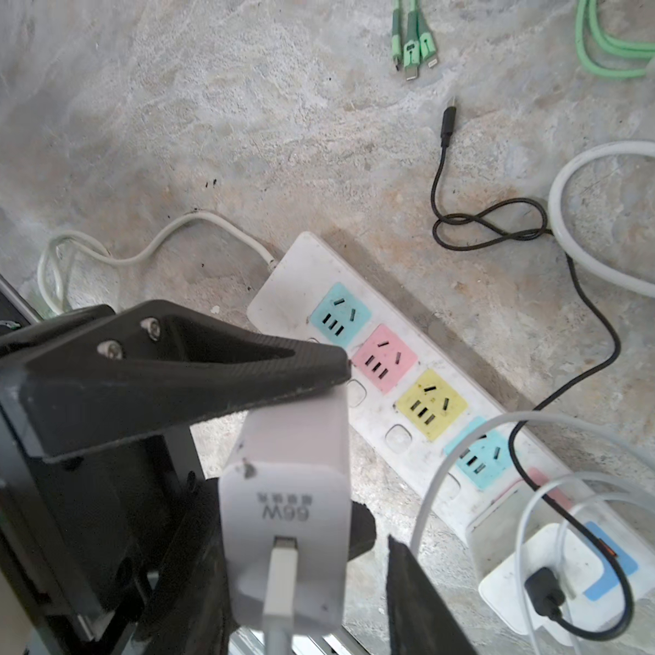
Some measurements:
Query: If the strip seen at <287, 268> and the plug seen at <287, 456> swapped places, would the strip seen at <287, 268> end up closer to the camera than it is now?
Result: yes
Query: To make 'the strip seen at <287, 268> is ___ the camera than the plug seen at <287, 456>' false, which would you put in the blank, farther from or closer to?
Result: closer to
